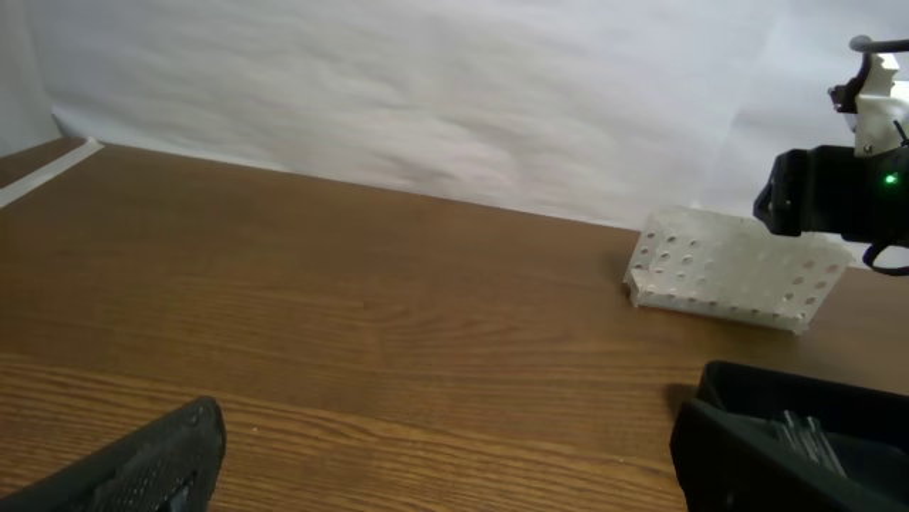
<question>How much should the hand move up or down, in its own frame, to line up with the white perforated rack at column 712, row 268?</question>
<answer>Move the gripper 13.6 cm down.</answer>
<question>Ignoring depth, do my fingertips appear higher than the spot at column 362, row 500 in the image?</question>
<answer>Yes.</answer>
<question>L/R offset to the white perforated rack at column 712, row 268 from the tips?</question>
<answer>24.1 cm right, approximately.</answer>
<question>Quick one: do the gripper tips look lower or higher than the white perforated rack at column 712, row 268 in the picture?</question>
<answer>The gripper tips are lower in the picture.</answer>
